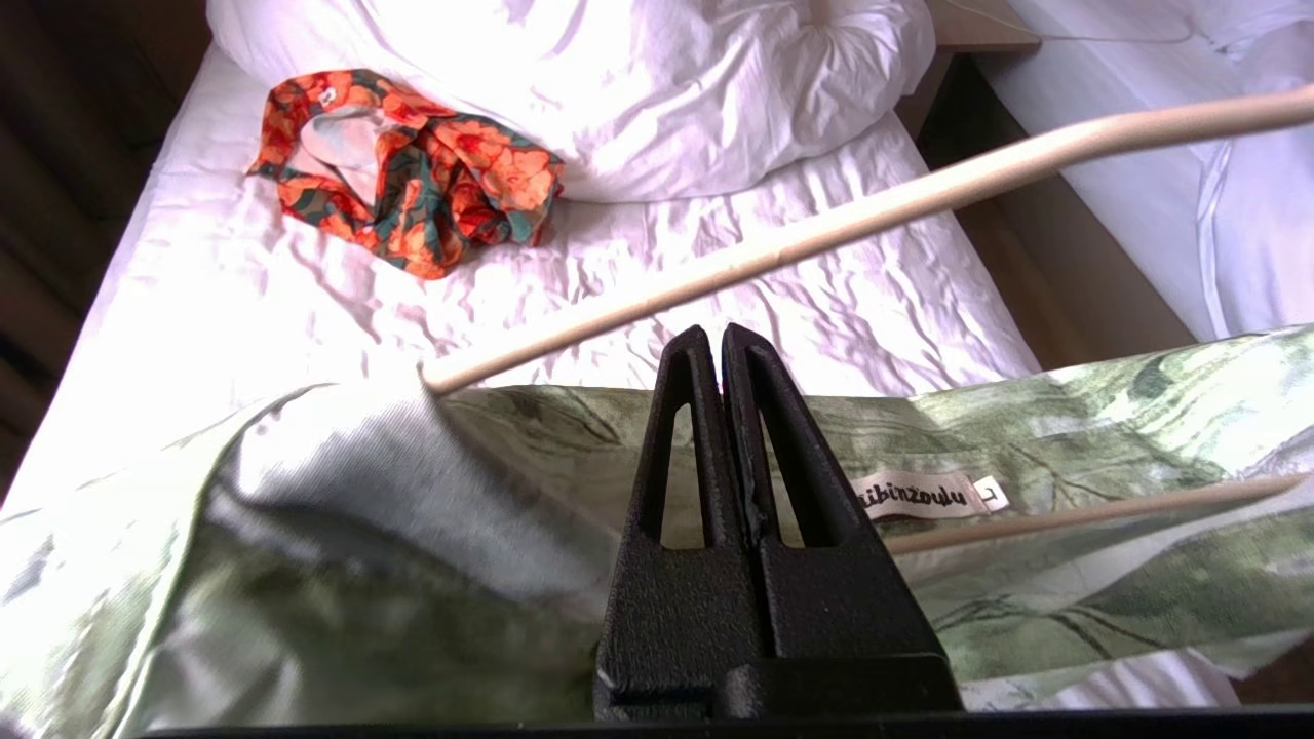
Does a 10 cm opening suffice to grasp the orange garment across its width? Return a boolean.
false
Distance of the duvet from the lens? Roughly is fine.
around 86 cm
